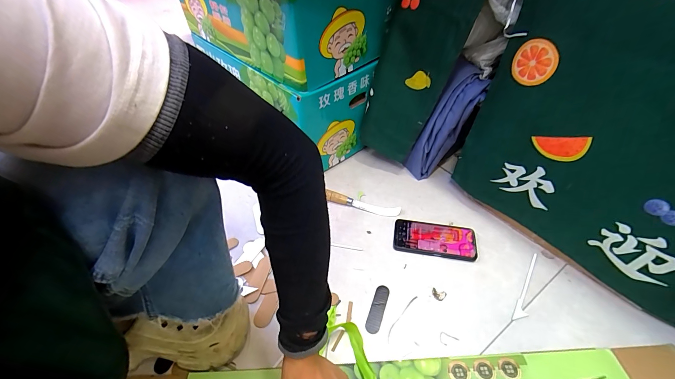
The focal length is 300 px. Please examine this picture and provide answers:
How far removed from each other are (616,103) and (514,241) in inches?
12.16

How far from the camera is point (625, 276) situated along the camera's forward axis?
498mm

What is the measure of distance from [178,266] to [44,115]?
0.824 ft

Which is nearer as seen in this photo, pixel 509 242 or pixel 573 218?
pixel 573 218

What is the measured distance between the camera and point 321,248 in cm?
26.5

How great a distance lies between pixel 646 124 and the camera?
40.0cm

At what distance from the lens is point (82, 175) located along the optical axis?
20.4 centimetres

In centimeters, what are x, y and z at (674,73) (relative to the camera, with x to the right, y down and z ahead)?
(41.0, -14.1, 36.6)

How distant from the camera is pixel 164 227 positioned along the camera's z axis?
25.1 cm

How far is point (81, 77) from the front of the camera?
147mm

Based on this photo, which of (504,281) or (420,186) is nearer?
(504,281)

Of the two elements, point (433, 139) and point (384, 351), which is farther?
point (433, 139)

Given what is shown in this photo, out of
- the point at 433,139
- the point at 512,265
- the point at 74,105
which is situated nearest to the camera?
the point at 74,105

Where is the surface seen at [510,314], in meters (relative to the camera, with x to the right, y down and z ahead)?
(0.301, 0.217, 0.522)

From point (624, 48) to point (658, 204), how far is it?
222 mm

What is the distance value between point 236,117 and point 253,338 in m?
0.437

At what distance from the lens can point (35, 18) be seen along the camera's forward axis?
0.131 metres

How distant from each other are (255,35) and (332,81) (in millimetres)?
179

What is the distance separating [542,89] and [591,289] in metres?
0.381

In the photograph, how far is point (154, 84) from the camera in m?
0.170

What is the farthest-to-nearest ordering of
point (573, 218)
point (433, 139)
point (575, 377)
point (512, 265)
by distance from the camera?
point (433, 139), point (512, 265), point (573, 218), point (575, 377)

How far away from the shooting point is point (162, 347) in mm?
435

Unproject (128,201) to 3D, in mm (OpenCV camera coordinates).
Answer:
(-144, 8, 207)
